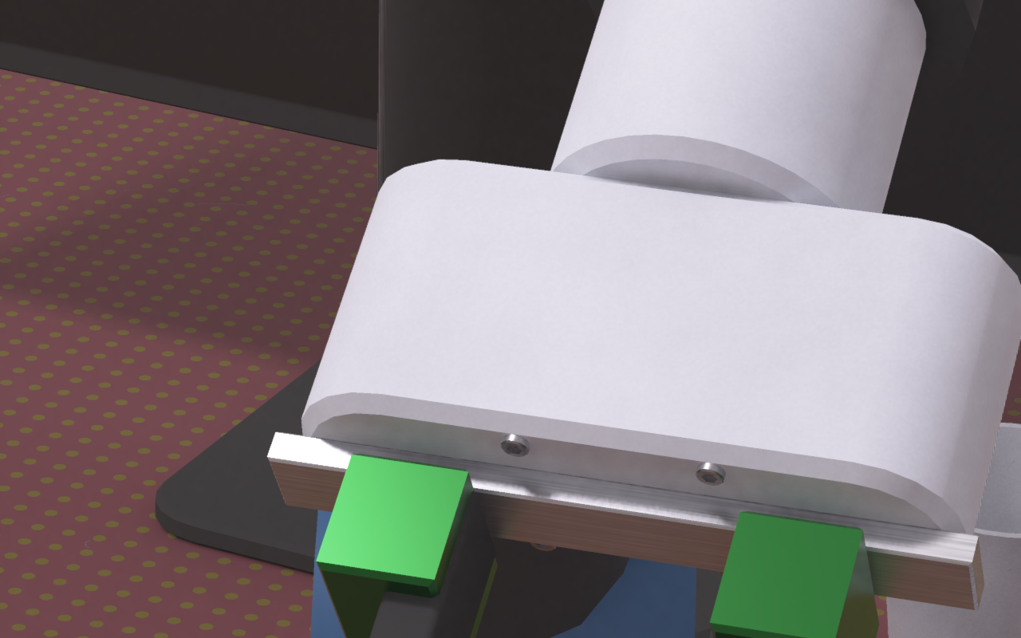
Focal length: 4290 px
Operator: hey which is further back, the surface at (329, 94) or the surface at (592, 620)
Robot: The surface at (329, 94)
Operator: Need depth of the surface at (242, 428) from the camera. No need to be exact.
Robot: About 157 cm
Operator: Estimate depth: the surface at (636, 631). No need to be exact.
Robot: About 118 cm
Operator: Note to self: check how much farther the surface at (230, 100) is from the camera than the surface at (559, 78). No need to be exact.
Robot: About 47 cm
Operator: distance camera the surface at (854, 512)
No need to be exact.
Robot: About 71 cm
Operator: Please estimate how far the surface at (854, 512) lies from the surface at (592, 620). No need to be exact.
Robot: About 48 cm
